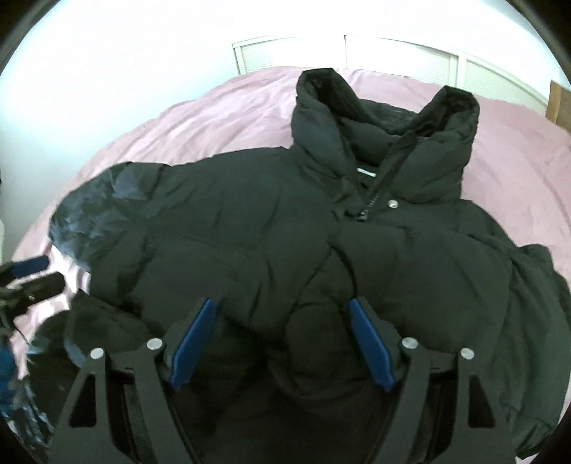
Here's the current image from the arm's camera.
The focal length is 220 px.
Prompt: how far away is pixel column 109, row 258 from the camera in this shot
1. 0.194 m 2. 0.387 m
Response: 1

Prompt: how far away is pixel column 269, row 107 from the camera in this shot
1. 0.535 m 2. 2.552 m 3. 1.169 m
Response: 1

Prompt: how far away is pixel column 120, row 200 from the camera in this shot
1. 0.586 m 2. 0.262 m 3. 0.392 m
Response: 2

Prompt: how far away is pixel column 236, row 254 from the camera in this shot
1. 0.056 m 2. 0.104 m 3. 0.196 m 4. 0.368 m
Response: 3

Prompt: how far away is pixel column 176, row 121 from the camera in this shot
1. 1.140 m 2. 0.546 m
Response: 2

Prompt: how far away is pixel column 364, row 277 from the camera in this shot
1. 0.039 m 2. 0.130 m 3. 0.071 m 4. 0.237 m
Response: 2

